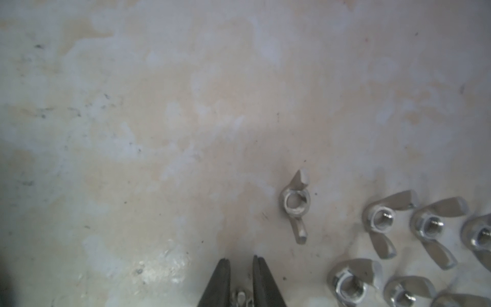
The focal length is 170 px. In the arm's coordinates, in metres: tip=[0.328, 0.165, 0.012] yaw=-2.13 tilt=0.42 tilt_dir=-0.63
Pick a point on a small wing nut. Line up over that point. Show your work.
Small wing nut: at (241, 297)
Where the gripper would land: (251, 258)
Offset right in the image ≈ -0.006 m
Offset up in the image ≈ -0.018 m
Image right, in the arm's axes = (cos(yaw), sin(yaw)) = (cos(-2.13), sin(-2.13)) = (-0.531, -0.848)
Image up, in the arm's axes = (-sin(yaw), cos(yaw)) = (0.848, -0.531)
Move = offset right × image right + offset up × image up = -0.006 × (-0.531, -0.848) + (-0.018) × (0.848, -0.531) = (-0.012, 0.015) m
Target = tip + move = (0.328, 0.165) + (-0.012, 0.015) = (0.316, 0.180) m
Distance to move = √((-0.012)² + 0.015²) = 0.019 m
Lined up to begin with (within 0.02 m)? 0.019 < 0.02, so yes
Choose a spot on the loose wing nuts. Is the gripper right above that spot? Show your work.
Loose wing nuts: at (385, 217)
Where the gripper would land: (251, 258)
Offset right in the image ≈ 0.072 m
Offset up in the image ≈ 0.022 m
Image right, in the arm's axes = (cos(yaw), sin(yaw)) = (cos(-2.13), sin(-2.13)) = (-0.531, -0.848)
Image up, in the arm's axes = (-sin(yaw), cos(yaw)) = (0.848, -0.531)
Move = offset right × image right + offset up × image up = 0.072 × (-0.531, -0.848) + 0.022 × (0.848, -0.531) = (-0.020, -0.073) m
Target = tip + move = (0.328, 0.165) + (-0.020, -0.073) = (0.308, 0.092) m
Distance to move = √((-0.020)² + (-0.073)²) = 0.076 m
Lined up (within 0.02 m)? 0.076 ≥ 0.02, so no
